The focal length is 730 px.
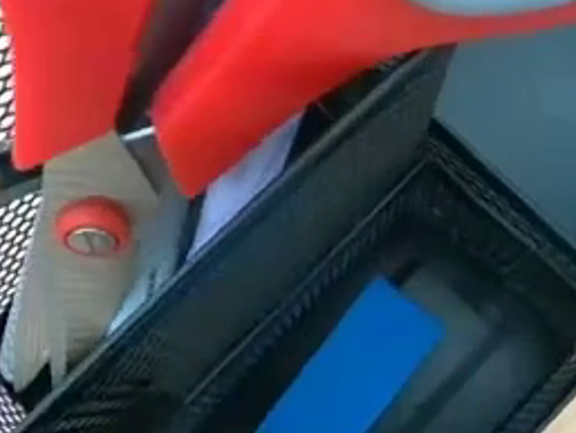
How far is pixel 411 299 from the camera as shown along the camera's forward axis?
17.3 centimetres

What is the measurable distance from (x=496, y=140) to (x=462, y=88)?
0.65 inches

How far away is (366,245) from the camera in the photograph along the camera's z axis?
0.580 feet

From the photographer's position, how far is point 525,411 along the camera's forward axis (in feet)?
0.533

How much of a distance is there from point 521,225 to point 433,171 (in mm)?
23

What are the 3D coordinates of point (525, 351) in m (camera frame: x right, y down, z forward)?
(0.058, 0.033, 0.170)

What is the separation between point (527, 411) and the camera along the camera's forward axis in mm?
162

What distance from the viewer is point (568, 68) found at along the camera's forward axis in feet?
0.618

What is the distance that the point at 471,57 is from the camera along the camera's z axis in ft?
0.629

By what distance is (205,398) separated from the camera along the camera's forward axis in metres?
0.167

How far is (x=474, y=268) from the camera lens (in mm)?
176

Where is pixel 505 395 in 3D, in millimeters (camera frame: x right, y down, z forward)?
(52, 43, 168)

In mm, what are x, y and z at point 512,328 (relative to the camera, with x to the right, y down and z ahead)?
(55, 27, 171)

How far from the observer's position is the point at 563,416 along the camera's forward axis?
6.58 inches
